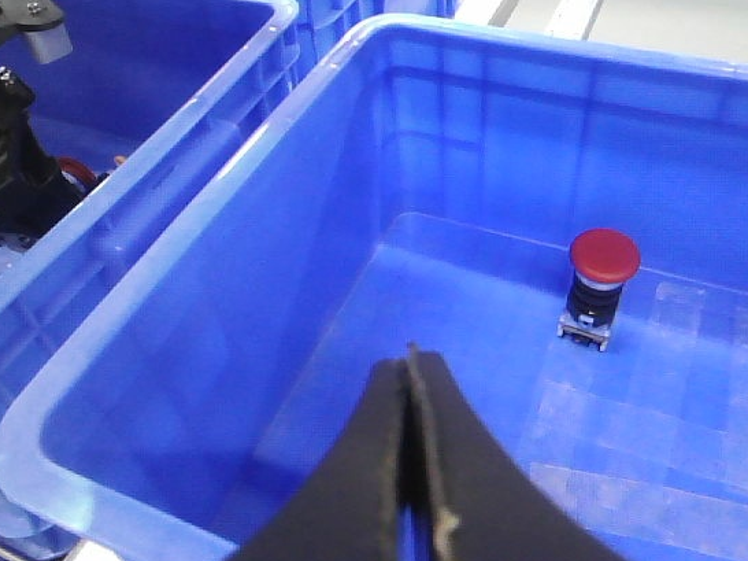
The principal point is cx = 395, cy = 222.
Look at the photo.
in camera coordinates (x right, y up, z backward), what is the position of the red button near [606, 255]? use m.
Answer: (0.119, -0.018, -0.383)
